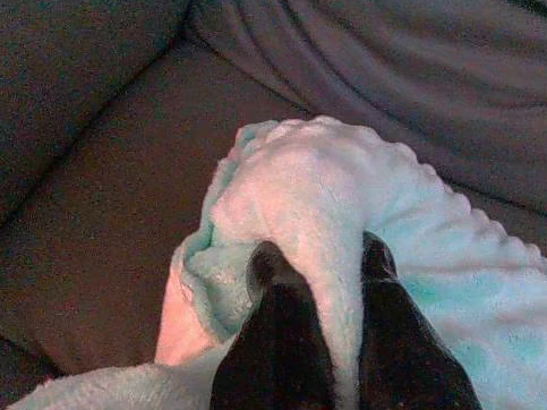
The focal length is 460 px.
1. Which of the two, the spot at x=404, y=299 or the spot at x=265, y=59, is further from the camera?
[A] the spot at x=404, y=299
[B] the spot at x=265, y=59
B
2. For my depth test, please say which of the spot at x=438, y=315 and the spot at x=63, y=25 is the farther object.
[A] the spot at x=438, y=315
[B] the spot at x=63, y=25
B
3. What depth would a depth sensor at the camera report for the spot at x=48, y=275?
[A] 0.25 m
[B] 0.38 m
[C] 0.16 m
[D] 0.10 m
A
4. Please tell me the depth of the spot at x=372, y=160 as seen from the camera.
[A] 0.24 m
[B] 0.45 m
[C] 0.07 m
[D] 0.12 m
D
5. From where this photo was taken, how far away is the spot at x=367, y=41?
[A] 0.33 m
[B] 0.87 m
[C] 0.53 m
A
